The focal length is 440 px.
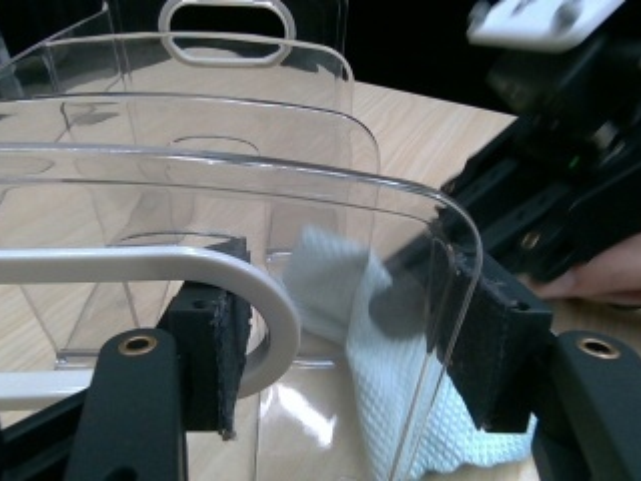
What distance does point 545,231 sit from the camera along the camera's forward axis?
0.520ft

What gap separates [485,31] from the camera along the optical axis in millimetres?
160

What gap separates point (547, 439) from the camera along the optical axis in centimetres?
7.0

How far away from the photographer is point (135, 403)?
0.055 metres

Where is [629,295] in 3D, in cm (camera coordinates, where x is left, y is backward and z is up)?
(-14.3, -20.7, -2.6)

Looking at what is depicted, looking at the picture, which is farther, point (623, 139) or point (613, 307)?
point (613, 307)

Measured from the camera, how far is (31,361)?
20.4 cm

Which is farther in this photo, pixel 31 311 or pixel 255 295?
pixel 31 311

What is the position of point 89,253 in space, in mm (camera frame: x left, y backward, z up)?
(40, -73, -2)

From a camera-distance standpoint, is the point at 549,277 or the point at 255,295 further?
the point at 549,277

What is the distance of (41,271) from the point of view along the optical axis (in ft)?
0.238

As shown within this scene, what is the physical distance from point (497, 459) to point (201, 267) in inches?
6.34

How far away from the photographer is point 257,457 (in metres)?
0.175

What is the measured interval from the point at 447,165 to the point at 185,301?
340mm

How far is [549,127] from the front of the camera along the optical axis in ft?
0.575

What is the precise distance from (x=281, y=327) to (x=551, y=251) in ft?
0.387

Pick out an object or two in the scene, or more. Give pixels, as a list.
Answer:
- cloth [327, 281]
- wall [347, 331]
